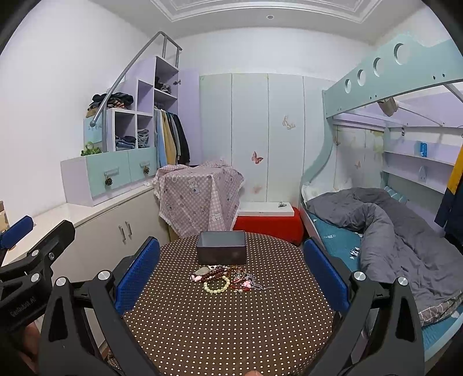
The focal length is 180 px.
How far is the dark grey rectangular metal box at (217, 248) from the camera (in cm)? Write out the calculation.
Actual size ~ 13.9 cm
Edge pixels: (196, 248), (246, 248)
Size in pixels = 246 - 196 = 50 px
Depth = focal length * actual size / size in pixels = 180 * 13.9 / 50 = 50.0 cm
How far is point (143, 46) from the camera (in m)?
1.40
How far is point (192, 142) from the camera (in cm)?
183.8
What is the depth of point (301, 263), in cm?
46.5
